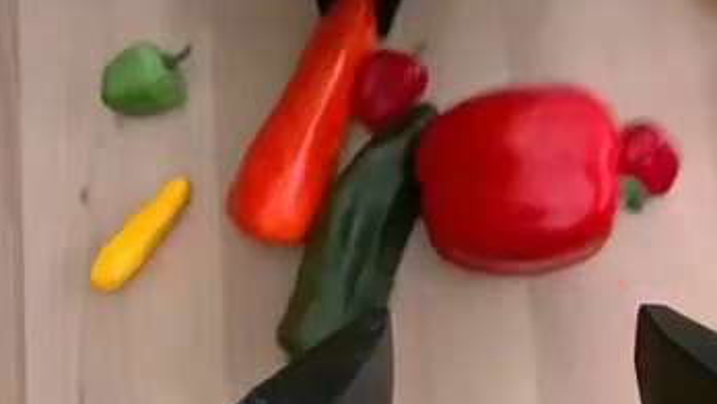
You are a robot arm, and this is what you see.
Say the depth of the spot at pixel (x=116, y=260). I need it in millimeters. 319 mm
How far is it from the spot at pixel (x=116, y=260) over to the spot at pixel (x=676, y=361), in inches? 11.0 in
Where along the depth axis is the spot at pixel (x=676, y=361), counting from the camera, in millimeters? 84 mm
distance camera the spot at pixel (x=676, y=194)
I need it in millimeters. 301 mm
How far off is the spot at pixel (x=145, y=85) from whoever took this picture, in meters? 0.325 m
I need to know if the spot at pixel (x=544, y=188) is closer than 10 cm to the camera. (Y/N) N
